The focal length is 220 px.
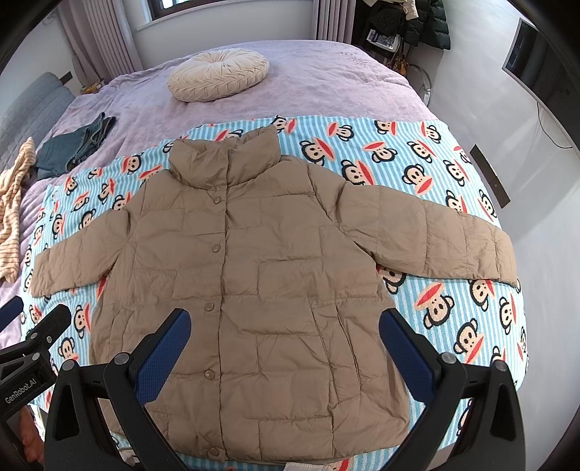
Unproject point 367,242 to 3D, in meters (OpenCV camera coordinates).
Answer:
(0.137, -0.007, 0.349)

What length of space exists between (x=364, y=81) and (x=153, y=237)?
0.862 meters

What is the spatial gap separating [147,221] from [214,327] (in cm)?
25.9

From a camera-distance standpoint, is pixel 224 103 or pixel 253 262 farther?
pixel 224 103

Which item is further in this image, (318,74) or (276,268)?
(318,74)

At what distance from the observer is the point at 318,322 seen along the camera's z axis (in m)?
0.301

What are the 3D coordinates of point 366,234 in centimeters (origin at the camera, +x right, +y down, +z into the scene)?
(13.8, -2.0, 35.4)

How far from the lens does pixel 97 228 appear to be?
38.3cm

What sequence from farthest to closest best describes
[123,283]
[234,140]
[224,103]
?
1. [224,103]
2. [234,140]
3. [123,283]

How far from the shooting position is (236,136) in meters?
0.446

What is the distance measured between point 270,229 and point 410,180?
327 mm

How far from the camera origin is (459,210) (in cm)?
38.2

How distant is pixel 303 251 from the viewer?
35.0 centimetres

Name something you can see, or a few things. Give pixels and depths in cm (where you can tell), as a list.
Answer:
- blanket [416,170]: 42.8 cm
- floor [514,120]

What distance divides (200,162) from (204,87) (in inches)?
14.49

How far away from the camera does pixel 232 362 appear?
0.272 metres

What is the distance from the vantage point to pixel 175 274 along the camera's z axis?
0.343 metres

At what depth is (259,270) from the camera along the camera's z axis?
1.125ft
